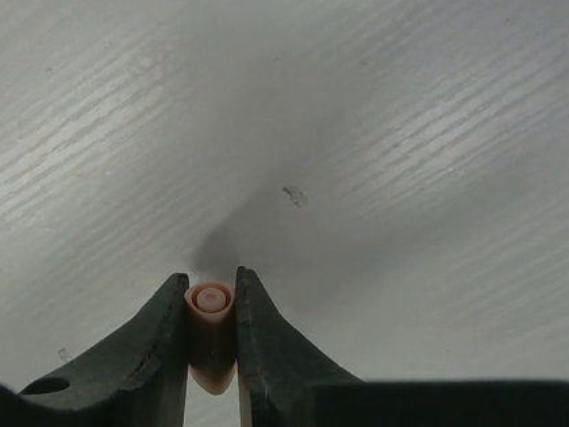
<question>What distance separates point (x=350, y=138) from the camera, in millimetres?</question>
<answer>148</answer>
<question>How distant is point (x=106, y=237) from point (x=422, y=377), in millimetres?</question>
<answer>108</answer>
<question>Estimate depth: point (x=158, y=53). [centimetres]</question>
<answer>13.9</answer>
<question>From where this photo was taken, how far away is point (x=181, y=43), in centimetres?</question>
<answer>13.8</answer>
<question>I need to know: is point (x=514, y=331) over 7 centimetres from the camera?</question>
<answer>yes</answer>
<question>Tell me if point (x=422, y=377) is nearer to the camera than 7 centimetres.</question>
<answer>no</answer>
